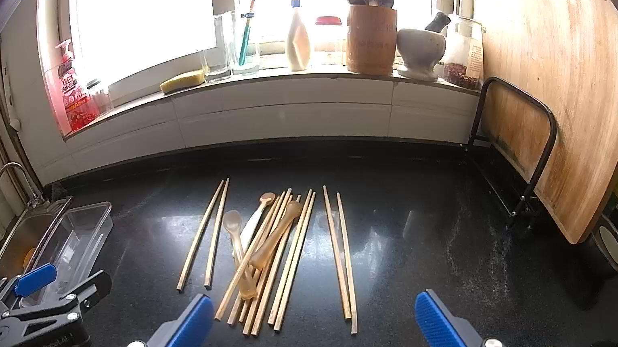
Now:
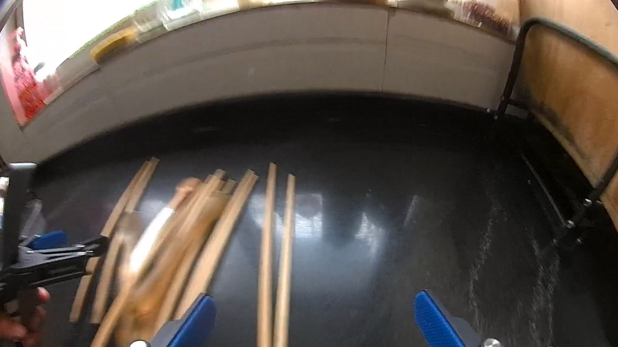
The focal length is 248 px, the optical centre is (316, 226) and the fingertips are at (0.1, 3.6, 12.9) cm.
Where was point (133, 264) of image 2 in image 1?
[243, 244]
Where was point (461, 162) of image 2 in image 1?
[441, 184]
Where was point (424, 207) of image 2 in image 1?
[418, 218]
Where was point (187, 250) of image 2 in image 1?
[281, 237]
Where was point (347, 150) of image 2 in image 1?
[368, 178]
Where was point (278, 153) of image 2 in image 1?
[321, 179]
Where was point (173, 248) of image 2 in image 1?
[272, 235]
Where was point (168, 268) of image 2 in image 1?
[272, 245]
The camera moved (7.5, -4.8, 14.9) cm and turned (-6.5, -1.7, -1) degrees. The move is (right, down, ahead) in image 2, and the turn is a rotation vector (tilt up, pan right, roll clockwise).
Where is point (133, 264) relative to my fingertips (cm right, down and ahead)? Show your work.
In image 1: (243, 244)
Lens distortion: too large to triangulate
Estimated depth ≈ 17.7 cm
Right of the camera ≈ -16.5 cm
Down from the camera ≈ 3.5 cm
Offset = (right, down, depth) - fingertips = (-16.5, 3.5, 17.7) - (0.1, 3.6, 12.9) = (-16.6, -0.1, 4.8) cm
Between the fingers? no
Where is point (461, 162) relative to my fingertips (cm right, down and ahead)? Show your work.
In image 1: (441, 184)
Lens distortion: too large to triangulate
Estimated depth ≈ 27.4 cm
Right of the camera ≈ 18.8 cm
Down from the camera ≈ -8.4 cm
Offset = (right, down, depth) - fingertips = (18.8, -8.4, 27.4) - (0.1, 3.6, 12.9) = (18.7, -12.0, 14.5) cm
Between the fingers? no
